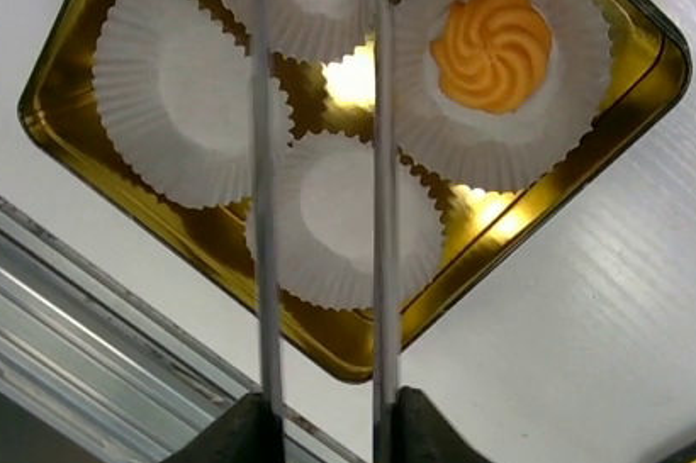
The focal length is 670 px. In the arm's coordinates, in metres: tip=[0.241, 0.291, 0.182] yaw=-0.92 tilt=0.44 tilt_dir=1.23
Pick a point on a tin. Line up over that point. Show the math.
Tin: pixel (355, 360)
Where the gripper would land: (424, 212)
Error right in the image ≈ -0.025 m
Error up in the image ≈ -0.063 m
Image right, in the arm's axes = (cos(yaw), sin(yaw)) = (cos(-0.92), sin(-0.92)) = (0.606, -0.796)
Image up, in the arm's axes = (-sin(yaw), cos(yaw)) = (0.796, 0.606)
Move = error right · image right + error up · image up = -0.025 · (0.606, -0.796) + (-0.063) · (0.796, 0.606) = (-0.065, -0.018) m
Target = tip + move = (0.241, 0.291) + (-0.065, -0.018) = (0.176, 0.273) m
Distance to move = √((-0.065)² + (-0.018)²) = 0.067 m
Lined up already (within 0.02 m)? 0.067 ≥ 0.02, so no
